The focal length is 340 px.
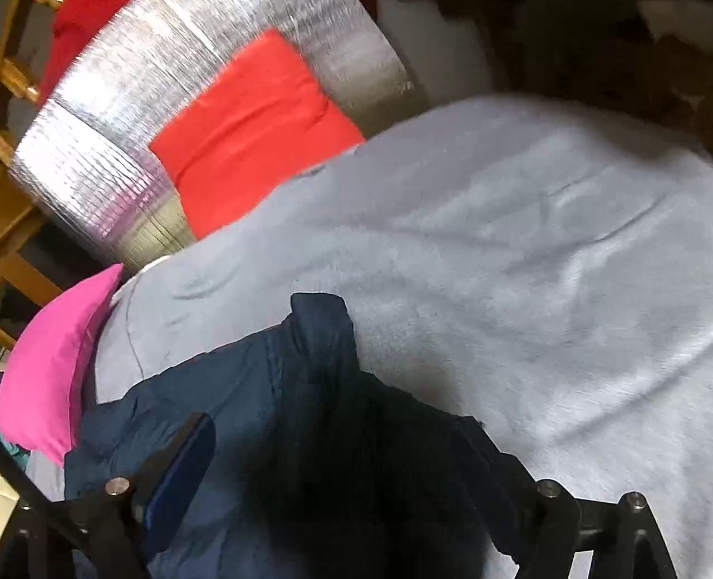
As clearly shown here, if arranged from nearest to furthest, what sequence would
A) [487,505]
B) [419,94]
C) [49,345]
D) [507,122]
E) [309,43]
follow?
1. [487,505]
2. [507,122]
3. [49,345]
4. [309,43]
5. [419,94]

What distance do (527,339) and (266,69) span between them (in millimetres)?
667

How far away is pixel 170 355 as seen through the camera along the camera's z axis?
0.408 meters

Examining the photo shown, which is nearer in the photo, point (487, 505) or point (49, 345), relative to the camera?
point (487, 505)

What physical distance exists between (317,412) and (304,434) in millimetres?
14

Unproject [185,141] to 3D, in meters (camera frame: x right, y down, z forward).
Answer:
(-0.362, -0.333, 0.628)

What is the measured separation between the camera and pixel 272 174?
574 mm

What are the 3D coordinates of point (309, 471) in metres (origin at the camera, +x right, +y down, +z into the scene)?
(-0.023, 0.091, 0.152)

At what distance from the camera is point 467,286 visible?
223mm

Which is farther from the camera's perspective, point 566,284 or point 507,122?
point 507,122

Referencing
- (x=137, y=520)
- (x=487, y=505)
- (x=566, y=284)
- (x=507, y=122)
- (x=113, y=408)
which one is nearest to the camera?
(x=137, y=520)

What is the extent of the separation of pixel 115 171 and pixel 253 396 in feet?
2.764

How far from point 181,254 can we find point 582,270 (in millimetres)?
601

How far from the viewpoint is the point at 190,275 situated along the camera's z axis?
0.505 meters

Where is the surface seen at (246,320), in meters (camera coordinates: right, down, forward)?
(-0.117, 0.032, 0.351)

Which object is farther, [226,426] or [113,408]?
[113,408]

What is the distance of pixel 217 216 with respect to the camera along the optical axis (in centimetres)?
60.9

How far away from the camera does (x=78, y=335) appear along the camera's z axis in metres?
0.449

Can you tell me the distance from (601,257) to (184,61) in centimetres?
82.5

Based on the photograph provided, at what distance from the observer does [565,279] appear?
0.610 feet

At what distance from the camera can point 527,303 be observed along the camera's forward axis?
19.1 cm

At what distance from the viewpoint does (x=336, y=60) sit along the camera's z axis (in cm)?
63.1

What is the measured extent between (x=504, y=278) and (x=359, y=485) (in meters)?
0.154
